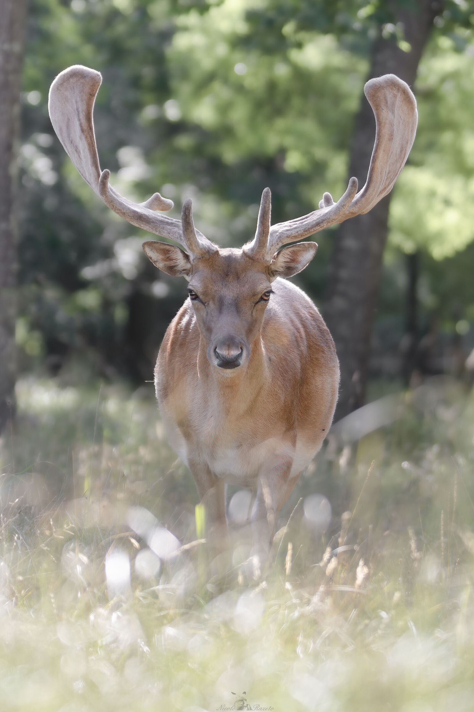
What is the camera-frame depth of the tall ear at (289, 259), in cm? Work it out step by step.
Edges: (268, 267), (316, 252)
Real size across the line of sight ≈ 9.7 cm
Size in the image = √((316 − 268)² + (267 − 252)²) = 50 px
Focal length ≈ 4450 px
Depth = focal length × real size / size in the image = 4450 × 9.7 / 50 = 863.3 cm
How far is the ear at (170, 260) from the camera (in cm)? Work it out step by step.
Edges: (143, 249), (192, 267)
Real size across the line of sight ≈ 10.0 cm
Size in the image = √((192 − 143)² + (267 − 249)²) = 52 px
Depth = focal length × real size / size in the image = 4450 × 10.0 / 52 = 855.8 cm
